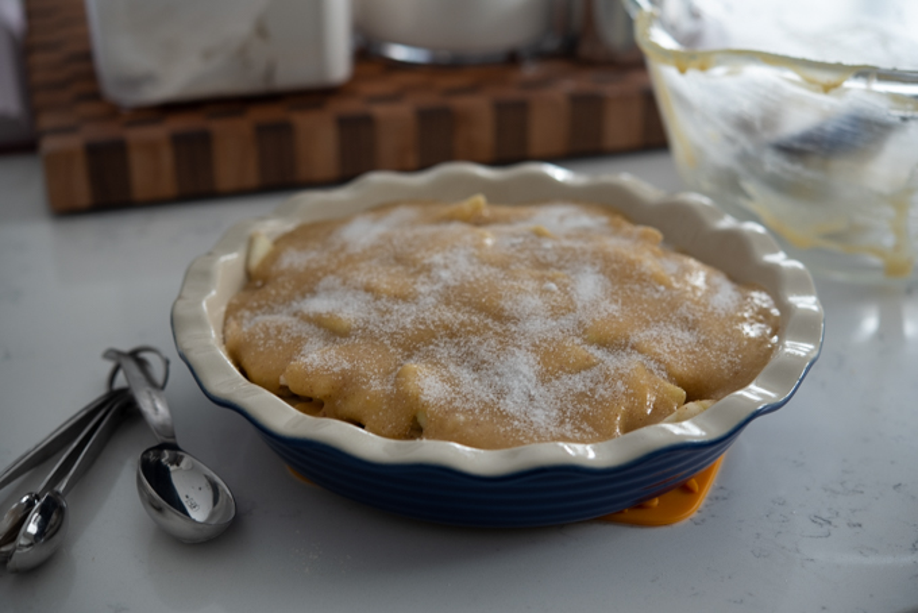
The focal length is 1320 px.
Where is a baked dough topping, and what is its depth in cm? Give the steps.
Location: (496, 322)
Opposite edges: (228, 313), (775, 334)
Span in the image = √((775 - 228)² + (334 - 313)²) = 547 px
Actual span ≈ 22.8 cm
Depth = focal length · actual span / span in the image = 1320 · 22.8 / 547 = 55.0 cm
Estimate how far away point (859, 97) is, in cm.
61.4
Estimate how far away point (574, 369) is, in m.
0.524
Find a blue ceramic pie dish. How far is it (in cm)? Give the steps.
Location: (519, 466)
Opposite edges: (195, 374), (816, 353)
Span in the image = √((816 - 195)² + (374 - 353)²) = 621 px
Actual span ≈ 23.7 cm
Depth = focal length · actual span / span in the image = 1320 · 23.7 / 621 = 50.4 cm
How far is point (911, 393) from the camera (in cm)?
60.5
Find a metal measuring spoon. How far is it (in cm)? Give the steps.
Location: (173, 466)
Opposite edges: (126, 353), (204, 540)
Span in the image = √((204 - 126)² + (540 - 353)²) = 203 px
Actual span ≈ 8.0 cm
Depth = focal length · actual span / span in the image = 1320 · 8.0 / 203 = 52.0 cm
